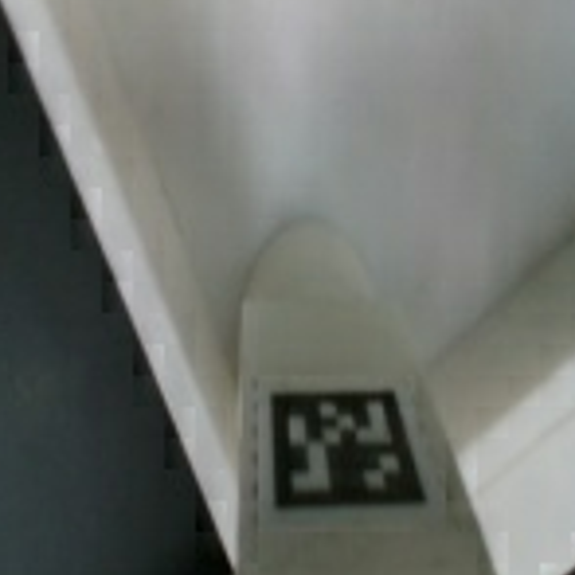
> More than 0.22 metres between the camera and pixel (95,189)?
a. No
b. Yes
a
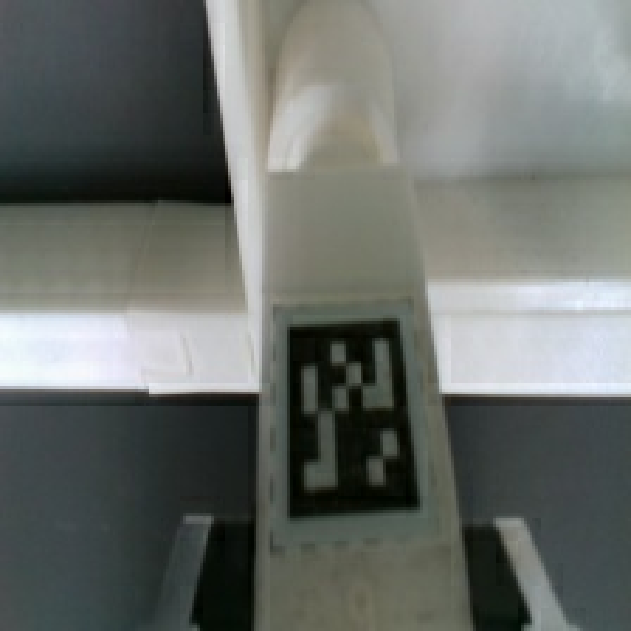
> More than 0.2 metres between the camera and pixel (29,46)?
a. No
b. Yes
a
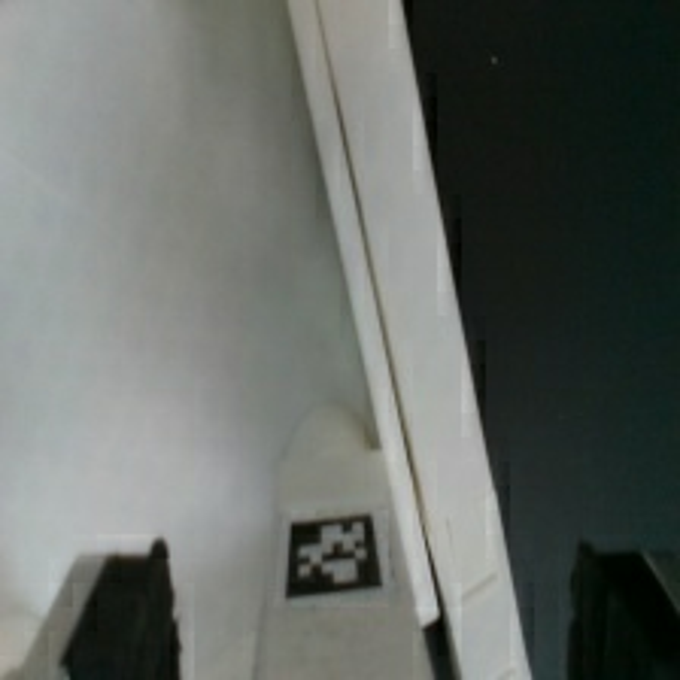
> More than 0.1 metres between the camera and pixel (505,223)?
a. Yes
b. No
a
